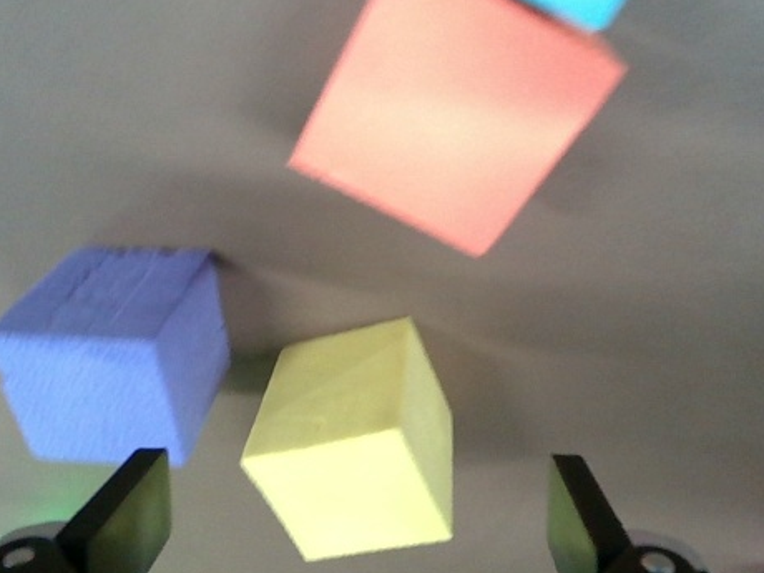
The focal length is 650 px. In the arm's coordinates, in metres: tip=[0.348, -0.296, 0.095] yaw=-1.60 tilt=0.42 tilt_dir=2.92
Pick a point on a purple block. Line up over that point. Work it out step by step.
Purple block: at (115, 354)
Spot straight below the gripper: (396, 270)
Error right in the picture ≈ -0.088 m
Error up in the picture ≈ 0.001 m
Picture right, in the arm's axes = (cos(yaw), sin(yaw)) = (cos(-1.60), sin(-1.60)) = (-0.029, -1.000)
Picture up, in the arm's axes = (-sin(yaw), cos(yaw)) = (1.000, -0.029)
Move = error right * picture right + error up * picture up = -0.088 * (-0.029, -1.000) + 0.001 * (1.000, -0.029) = (0.004, 0.088) m
Goal = tip + move = (0.348, -0.296) + (0.004, 0.088) = (0.352, -0.208) m
Length of the move = sqrt(0.004^2 + 0.088^2) = 0.088 m
Lined up already (within 0.02 m)? 0.088 >= 0.02, so no
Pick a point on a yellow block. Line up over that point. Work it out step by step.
Yellow block: at (354, 440)
Spot straight below the gripper: (396, 270)
Error right in the picture ≈ -0.009 m
Error up in the picture ≈ -0.029 m
Picture right, in the arm's axes = (cos(yaw), sin(yaw)) = (cos(-1.60), sin(-1.60)) = (-0.029, -1.000)
Picture up, in the arm's axes = (-sin(yaw), cos(yaw)) = (1.000, -0.029)
Move = error right * picture right + error up * picture up = -0.009 * (-0.029, -1.000) + (-0.029) * (1.000, -0.029) = (-0.029, 0.010) m
Goal = tip + move = (0.348, -0.296) + (-0.029, 0.010) = (0.319, -0.286) m
Length of the move = sqrt((-0.029)^2 + 0.010^2) = 0.031 m
Lined up already (within 0.02 m)? 0.031 >= 0.02, so no
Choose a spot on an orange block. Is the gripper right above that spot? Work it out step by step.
Orange block: at (454, 93)
Spot straight below the gripper: (396, 270)
Error right in the picture ≈ 0.021 m
Error up in the picture ≈ 0.090 m
Picture right, in the arm's axes = (cos(yaw), sin(yaw)) = (cos(-1.60), sin(-1.60)) = (-0.029, -1.000)
Picture up, in the arm's axes = (-sin(yaw), cos(yaw)) = (1.000, -0.029)
Move = error right * picture right + error up * picture up = 0.021 * (-0.029, -1.000) + 0.090 * (1.000, -0.029) = (0.089, -0.024) m
Goal = tip + move = (0.348, -0.296) + (0.089, -0.024) = (0.437, -0.320) m
Length of the move = sqrt(0.089^2 + (-0.024)^2) = 0.092 m
Lined up (within 0.02 m)? 0.092 >= 0.02, so no
